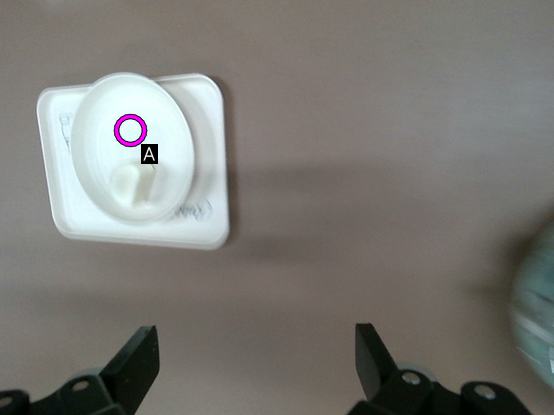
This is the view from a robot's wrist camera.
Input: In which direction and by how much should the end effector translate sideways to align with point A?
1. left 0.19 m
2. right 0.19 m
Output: 1
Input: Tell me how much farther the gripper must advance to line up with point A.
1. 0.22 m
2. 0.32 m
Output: 2
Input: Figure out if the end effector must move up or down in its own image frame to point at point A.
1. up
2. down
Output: 1
